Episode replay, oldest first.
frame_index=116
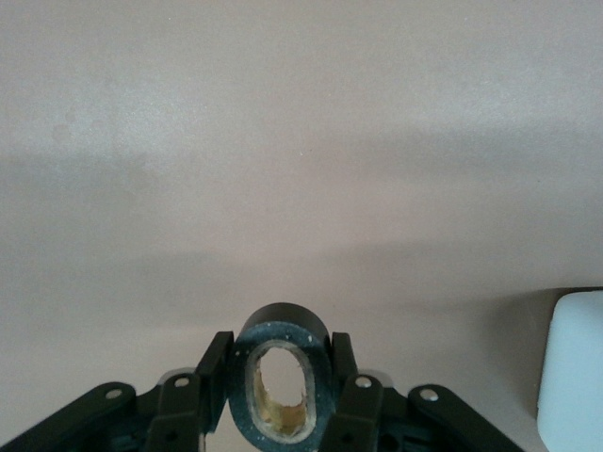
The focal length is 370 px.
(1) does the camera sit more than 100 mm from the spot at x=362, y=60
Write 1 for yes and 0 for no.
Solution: 1
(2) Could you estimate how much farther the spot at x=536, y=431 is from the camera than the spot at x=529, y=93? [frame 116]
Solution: 61 mm
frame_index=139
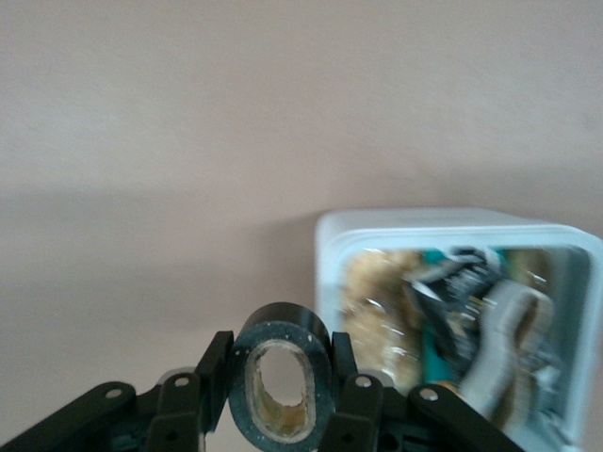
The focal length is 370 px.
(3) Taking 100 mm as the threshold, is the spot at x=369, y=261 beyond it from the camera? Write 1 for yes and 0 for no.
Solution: 1
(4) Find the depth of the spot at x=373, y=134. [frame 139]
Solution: 288 mm
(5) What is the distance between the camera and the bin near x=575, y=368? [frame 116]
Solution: 258 mm
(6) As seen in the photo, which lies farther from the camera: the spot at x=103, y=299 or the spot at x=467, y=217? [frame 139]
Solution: the spot at x=103, y=299
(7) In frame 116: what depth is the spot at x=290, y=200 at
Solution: 271 mm
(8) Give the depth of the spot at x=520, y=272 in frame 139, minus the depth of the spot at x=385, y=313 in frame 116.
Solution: -82 mm
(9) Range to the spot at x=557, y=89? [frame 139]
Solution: 285 mm
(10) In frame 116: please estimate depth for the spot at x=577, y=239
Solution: 277 mm
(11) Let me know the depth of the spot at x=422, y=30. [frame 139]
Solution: 275 mm
